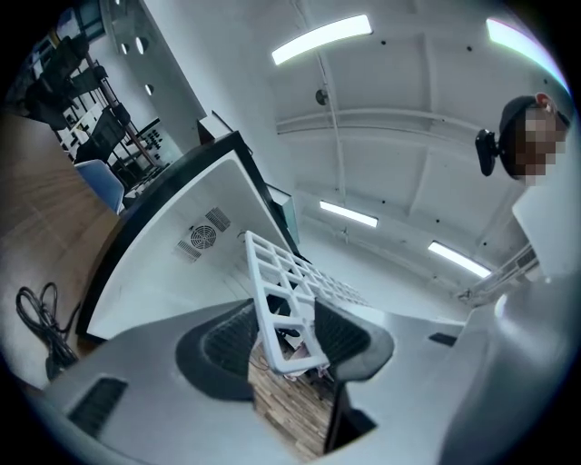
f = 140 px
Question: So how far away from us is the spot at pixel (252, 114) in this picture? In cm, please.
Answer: about 221.8 centimetres

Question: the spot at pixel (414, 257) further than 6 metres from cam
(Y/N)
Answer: N

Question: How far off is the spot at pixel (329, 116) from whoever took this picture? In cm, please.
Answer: about 181.0 centimetres

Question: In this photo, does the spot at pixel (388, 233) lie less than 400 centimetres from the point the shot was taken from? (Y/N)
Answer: Y

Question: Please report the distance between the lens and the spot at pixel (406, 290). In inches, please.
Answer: about 91.2 inches

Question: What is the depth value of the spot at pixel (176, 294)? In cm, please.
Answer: about 36.7 centimetres

